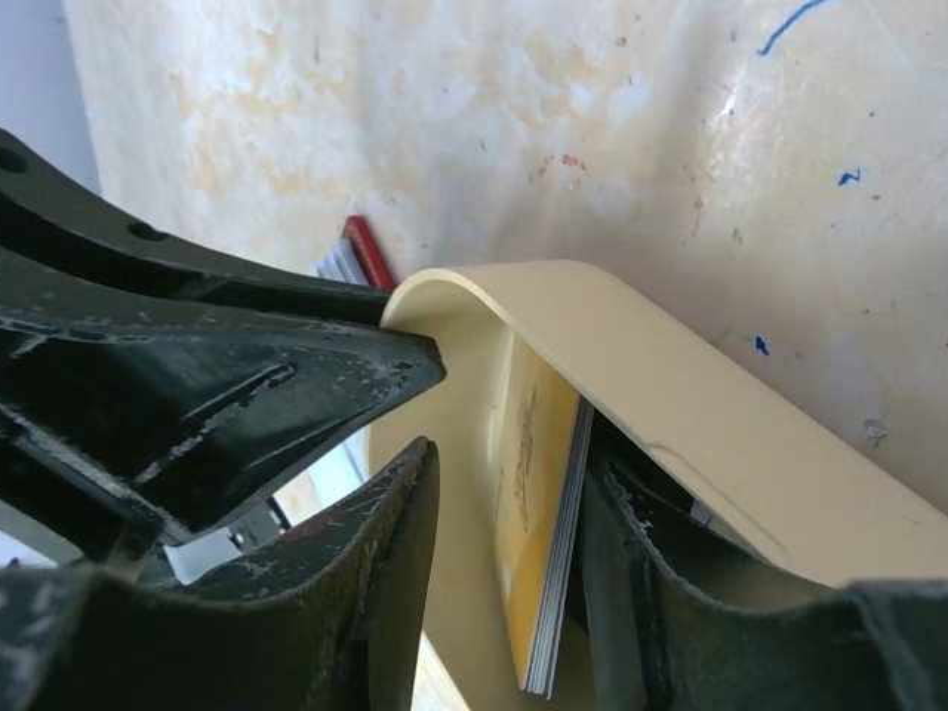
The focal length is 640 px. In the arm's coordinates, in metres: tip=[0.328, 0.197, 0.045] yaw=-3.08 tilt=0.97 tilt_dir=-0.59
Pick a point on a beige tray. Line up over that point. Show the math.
Beige tray: at (834, 522)
Where the gripper would land: (538, 435)
Gap right in the image ≈ 0.072 m
Gap up in the image ≈ 0.015 m (measured parallel to the ground, though from here the point appears below the landing spot)
Image right, in the arm's axes = (cos(yaw), sin(yaw)) = (cos(-3.08), sin(-3.08)) = (-0.998, -0.062)
Image up, in the arm's axes = (-sin(yaw), cos(yaw)) = (0.062, -0.998)
Move = gap right * image right + gap up * image up = 0.072 * (-0.998, -0.062) + 0.015 * (0.062, -0.998) = (-0.071, -0.019) m
Goal = tip + move = (0.328, 0.197) + (-0.071, -0.019) = (0.257, 0.178) m
Length of the move = sqrt((-0.071)^2 + (-0.019)^2) = 0.073 m
Already lined up (within 0.02 m)? 0.073 >= 0.02, so no
